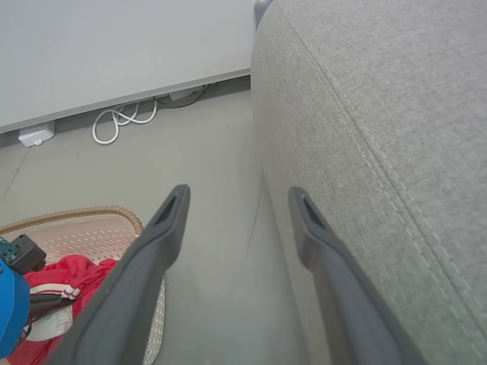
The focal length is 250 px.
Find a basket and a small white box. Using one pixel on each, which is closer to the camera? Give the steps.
Basket: pixel (71, 228), depth ~ 37.8 cm
Small white box: pixel (36, 136), depth ~ 71.7 cm
Compare the depths: 37.8 < 71.7
Closer to the camera: basket
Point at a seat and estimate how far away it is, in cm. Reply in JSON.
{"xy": [425, 152], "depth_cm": 11.6}
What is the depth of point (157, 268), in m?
0.076
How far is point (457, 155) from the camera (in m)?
0.108
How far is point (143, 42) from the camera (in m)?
0.576
